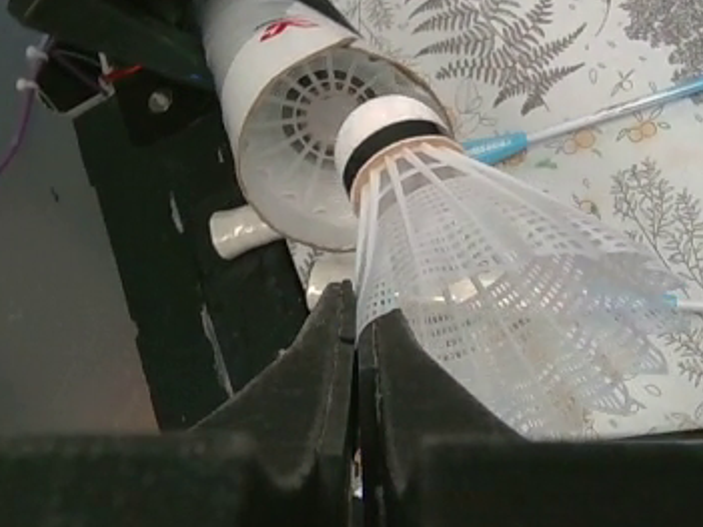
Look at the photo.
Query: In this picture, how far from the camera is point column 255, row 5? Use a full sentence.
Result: Relative to the camera, point column 255, row 5 sits at a depth of 10.9 in.
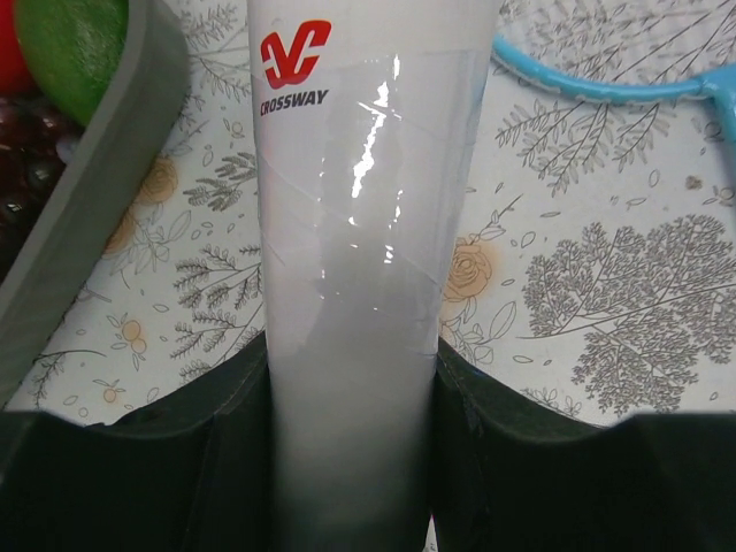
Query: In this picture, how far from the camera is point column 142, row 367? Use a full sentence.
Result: Relative to the camera, point column 142, row 367 sits at a depth of 10.3 in.
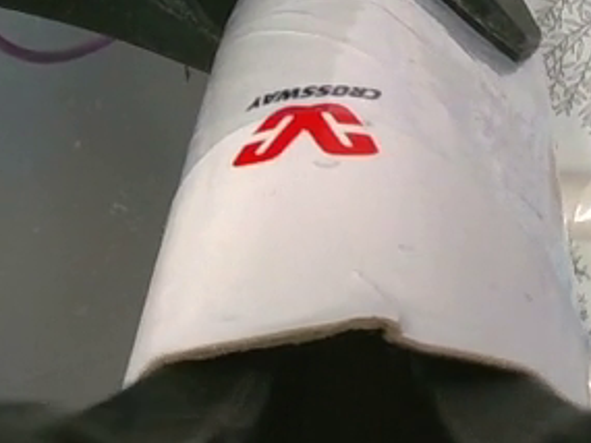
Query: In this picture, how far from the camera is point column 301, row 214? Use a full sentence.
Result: Relative to the camera, point column 301, row 214 sits at a depth of 4.1 in.
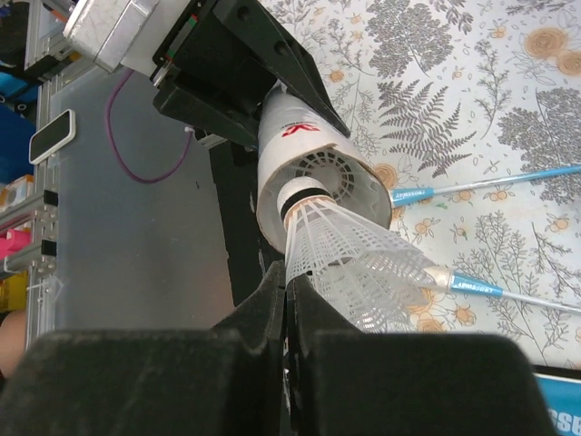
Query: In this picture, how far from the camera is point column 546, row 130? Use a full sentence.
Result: Relative to the camera, point column 546, row 130 sits at a depth of 15.1 in.
